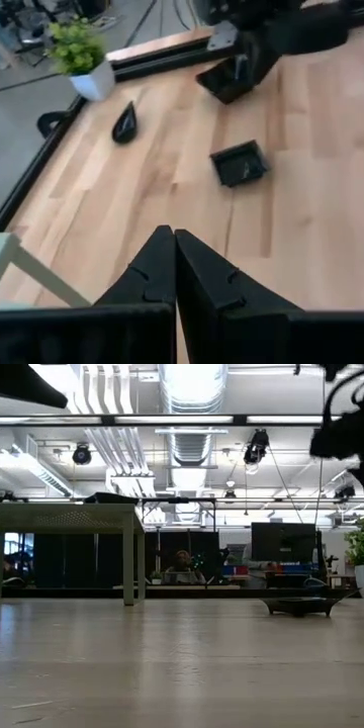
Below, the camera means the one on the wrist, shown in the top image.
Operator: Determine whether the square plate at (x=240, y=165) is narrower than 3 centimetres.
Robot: No.
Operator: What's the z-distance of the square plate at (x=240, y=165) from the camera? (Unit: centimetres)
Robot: Approximately 41.0 centimetres.
